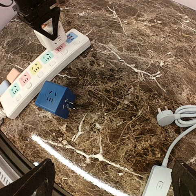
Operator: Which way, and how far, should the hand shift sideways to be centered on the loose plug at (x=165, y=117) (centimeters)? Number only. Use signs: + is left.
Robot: -10.3
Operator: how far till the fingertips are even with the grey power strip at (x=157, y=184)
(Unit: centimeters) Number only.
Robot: 6.9
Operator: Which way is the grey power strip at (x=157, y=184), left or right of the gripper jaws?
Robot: right
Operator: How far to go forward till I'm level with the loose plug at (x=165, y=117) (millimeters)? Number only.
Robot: 159
